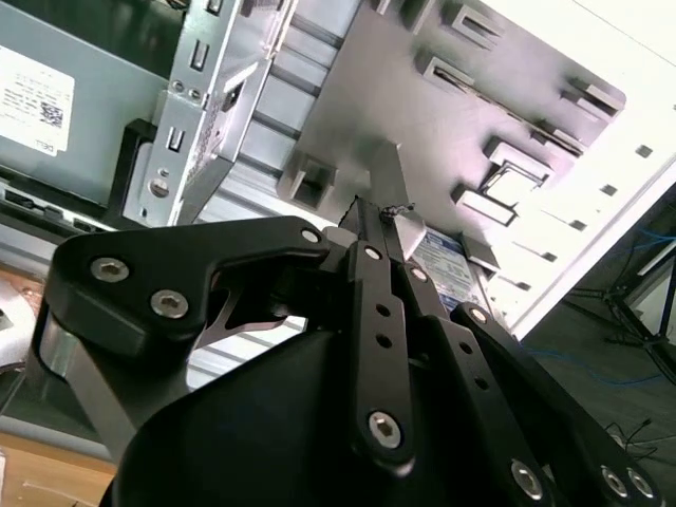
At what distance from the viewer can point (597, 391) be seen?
5.277 ft

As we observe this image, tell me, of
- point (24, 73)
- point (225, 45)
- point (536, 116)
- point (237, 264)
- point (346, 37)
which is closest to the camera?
point (237, 264)

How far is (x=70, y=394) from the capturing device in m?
0.080

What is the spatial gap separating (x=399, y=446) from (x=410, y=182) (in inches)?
12.48

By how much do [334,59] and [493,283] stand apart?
26.5 cm

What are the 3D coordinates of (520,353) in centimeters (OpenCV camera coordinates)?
(4.8, 2.7, 10.9)

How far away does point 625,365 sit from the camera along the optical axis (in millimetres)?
1538

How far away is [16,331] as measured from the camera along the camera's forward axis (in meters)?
0.435

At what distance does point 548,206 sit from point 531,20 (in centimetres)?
15.7

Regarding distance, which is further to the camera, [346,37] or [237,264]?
[346,37]

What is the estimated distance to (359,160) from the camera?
0.354 m

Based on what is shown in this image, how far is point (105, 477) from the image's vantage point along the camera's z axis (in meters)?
0.852

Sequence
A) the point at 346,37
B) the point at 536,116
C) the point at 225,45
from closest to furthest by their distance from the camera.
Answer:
the point at 225,45 < the point at 346,37 < the point at 536,116

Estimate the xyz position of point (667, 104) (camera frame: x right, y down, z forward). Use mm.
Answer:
(261, -116, 327)

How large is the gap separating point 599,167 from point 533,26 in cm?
13.5

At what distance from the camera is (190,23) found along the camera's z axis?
0.157 m

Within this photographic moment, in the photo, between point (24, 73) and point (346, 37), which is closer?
point (24, 73)

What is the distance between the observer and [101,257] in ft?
0.250

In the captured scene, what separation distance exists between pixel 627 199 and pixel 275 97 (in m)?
0.322

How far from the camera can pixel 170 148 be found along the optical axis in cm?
18.3

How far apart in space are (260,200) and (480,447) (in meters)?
0.339

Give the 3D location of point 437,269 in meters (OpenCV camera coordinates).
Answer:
(0.078, 0.015, 0.321)
